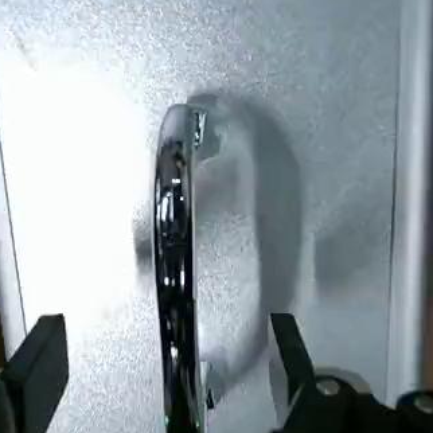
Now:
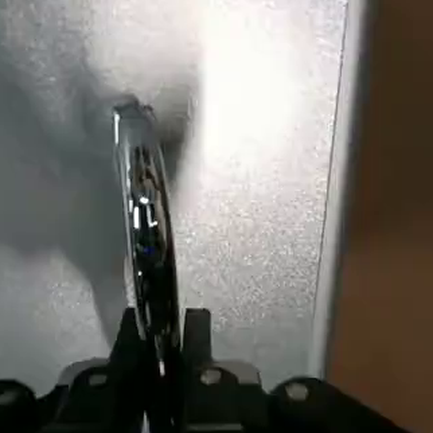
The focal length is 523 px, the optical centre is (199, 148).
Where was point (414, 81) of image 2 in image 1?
out of view
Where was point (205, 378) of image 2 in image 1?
on the gripper
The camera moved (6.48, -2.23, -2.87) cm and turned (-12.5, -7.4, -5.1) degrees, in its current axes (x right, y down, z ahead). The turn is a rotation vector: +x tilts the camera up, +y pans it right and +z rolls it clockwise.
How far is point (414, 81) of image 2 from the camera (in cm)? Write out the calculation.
Same point in image 1: out of view, so can't triangulate
Depth by eye ≈ 30.7 cm
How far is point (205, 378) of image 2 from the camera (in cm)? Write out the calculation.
Same point in image 1: it moves with the camera, so can't triangulate
Depth by eye ≈ 10.7 cm
